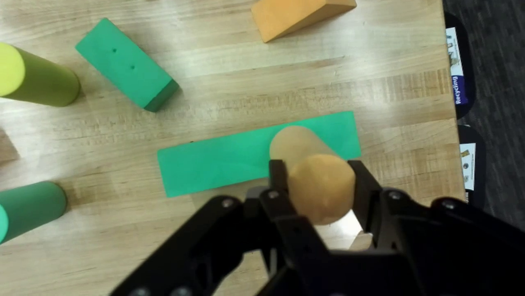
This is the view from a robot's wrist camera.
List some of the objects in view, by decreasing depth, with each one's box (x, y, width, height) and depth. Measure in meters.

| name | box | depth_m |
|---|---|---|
| green rectangular block | [75, 18, 104, 94] | 0.252 |
| yellow-green cylinder block | [0, 182, 67, 62] | 0.230 |
| green rectangular block | [158, 111, 203, 86] | 0.221 |
| yellow-green cylinder block | [0, 42, 80, 64] | 0.212 |

